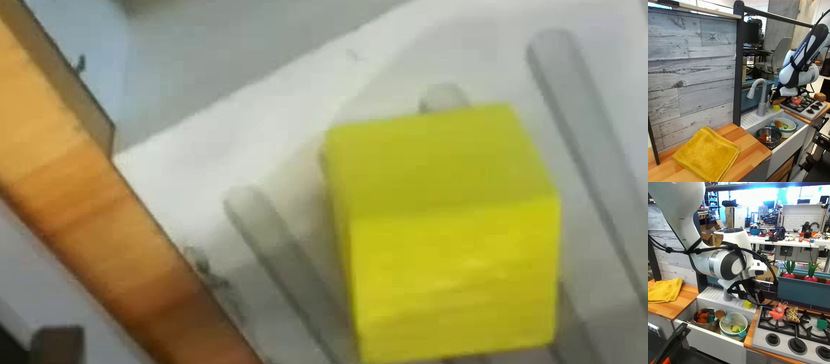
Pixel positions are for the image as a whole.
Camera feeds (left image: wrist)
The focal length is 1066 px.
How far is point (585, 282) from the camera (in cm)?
19.0
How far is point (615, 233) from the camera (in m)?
0.184
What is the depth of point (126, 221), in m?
0.183
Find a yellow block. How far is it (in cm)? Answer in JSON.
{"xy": [448, 233], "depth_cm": 14.9}
